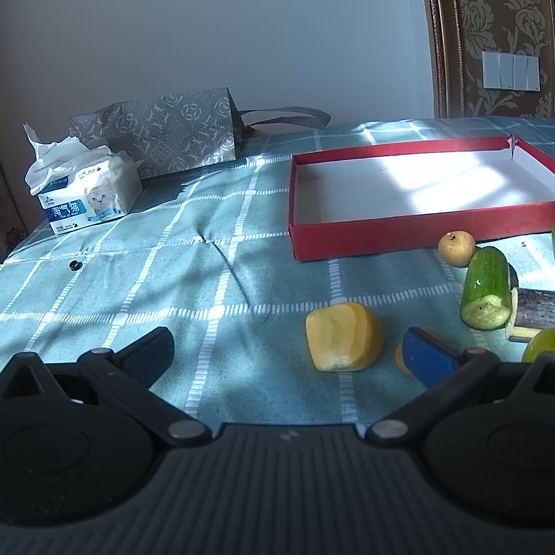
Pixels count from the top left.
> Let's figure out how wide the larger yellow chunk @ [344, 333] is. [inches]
1.7
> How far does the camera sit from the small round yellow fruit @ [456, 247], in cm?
24.0
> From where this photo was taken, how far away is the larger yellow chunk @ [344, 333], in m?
0.188
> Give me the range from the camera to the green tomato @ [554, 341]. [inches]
5.5
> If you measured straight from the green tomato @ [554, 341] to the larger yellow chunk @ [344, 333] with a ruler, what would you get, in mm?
121
